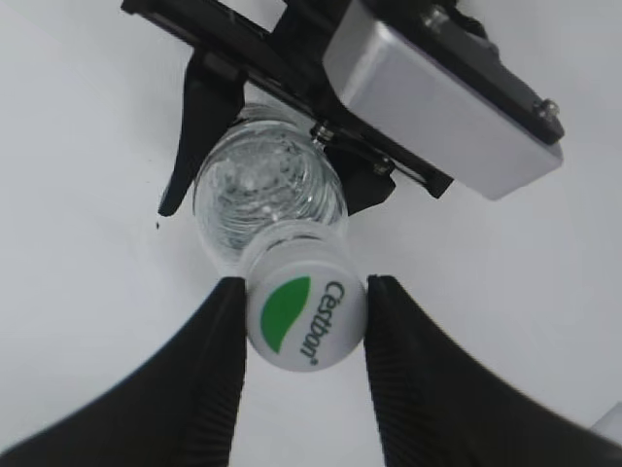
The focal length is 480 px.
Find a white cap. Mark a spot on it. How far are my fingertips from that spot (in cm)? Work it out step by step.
Where the fingertips would meet: at (308, 315), depth ≈ 12.1 cm
White cap: at (307, 299), depth ≈ 11.0 cm
Ahead = object depth - fingertip depth = 11.0 - 12.1 = -1.1 cm
Right of the fingertips ≈ 0.0 cm
Down from the fingertips ≈ -0.6 cm
Distance = √(ahead² + right² + down²) = √((-1.1)² + 0.0² + (-0.6)²) = 1.3 cm
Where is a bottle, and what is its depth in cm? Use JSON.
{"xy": [270, 211], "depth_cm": 17.0}
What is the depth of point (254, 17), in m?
0.263
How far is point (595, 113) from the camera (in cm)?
32.8
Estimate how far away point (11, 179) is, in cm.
25.5
